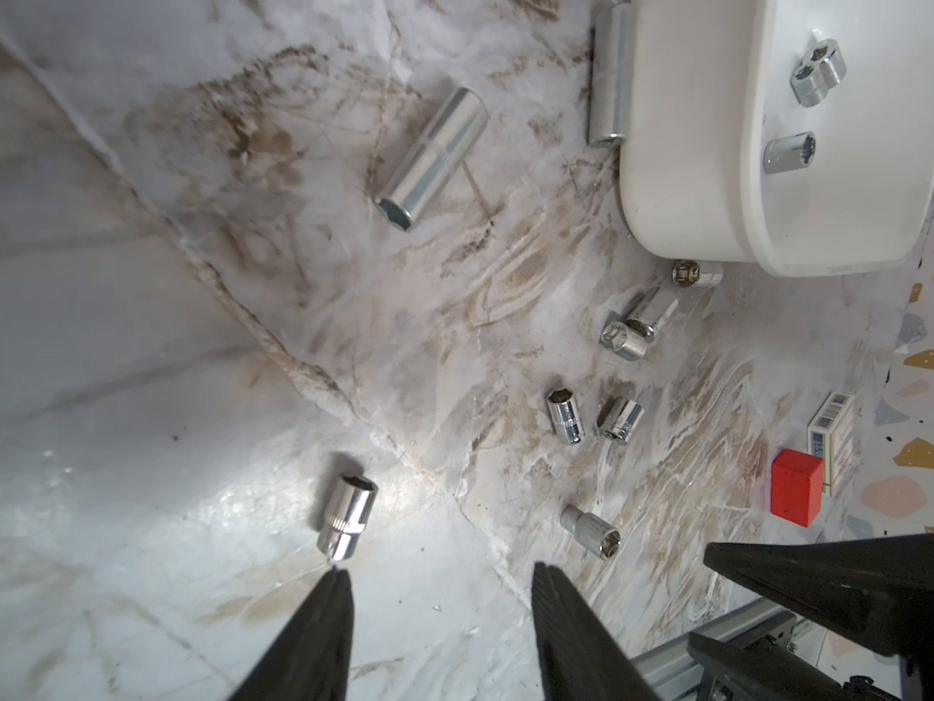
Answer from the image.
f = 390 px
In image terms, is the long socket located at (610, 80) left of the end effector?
no
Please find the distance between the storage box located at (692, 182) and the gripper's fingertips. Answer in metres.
0.169 m
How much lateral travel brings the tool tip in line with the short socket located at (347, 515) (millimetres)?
34 mm to the left
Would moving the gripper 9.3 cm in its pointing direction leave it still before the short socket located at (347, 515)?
no
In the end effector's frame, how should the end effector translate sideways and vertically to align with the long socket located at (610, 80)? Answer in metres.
0.071 m to the right, 0.114 m up
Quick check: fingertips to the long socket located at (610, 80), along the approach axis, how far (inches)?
5.6 in
